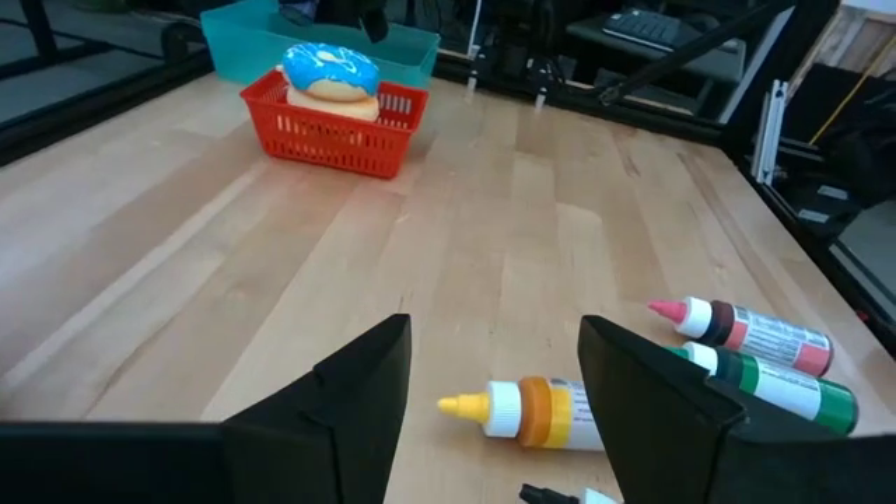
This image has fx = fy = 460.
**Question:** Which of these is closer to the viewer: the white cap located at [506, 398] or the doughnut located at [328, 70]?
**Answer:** The white cap.

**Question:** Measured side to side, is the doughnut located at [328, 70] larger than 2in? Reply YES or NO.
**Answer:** YES.

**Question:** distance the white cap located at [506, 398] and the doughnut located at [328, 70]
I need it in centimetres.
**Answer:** 30.0cm.

